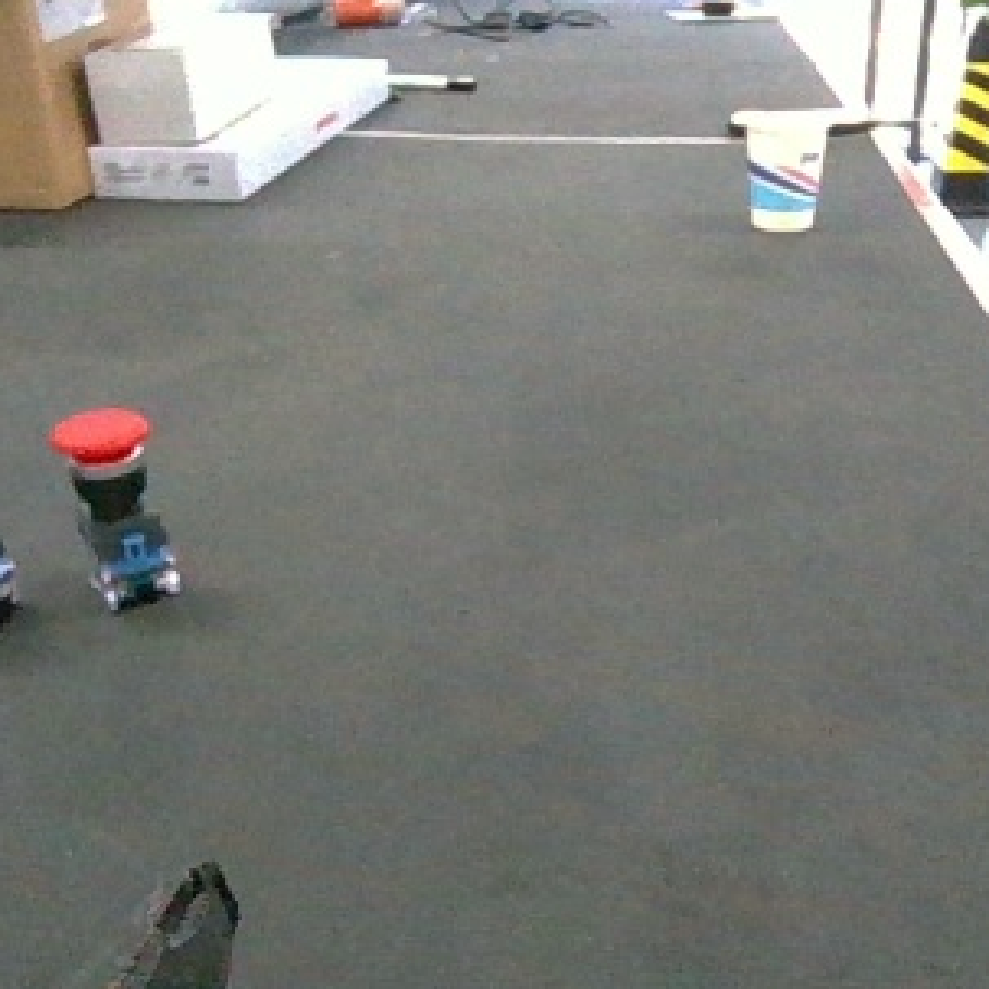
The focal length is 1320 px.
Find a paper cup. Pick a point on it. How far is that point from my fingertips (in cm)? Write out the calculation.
Where the fingertips would meet: pixel (754, 923), depth ≈ 10.1 cm
Paper cup: pixel (784, 141), depth ≈ 107.2 cm
Ahead = object depth − fingertip depth = 107.2 − 10.1 = 97.1 cm
Right of the fingertips ≈ 11.2 cm
Down from the fingertips ≈ -42.0 cm
Total distance = √(ahead² + right² + down²) = √(97.1² + 11.2² + (-42.0)²) = 106.4 cm
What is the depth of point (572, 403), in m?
0.782
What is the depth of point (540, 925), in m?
0.401
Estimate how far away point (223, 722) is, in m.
0.487
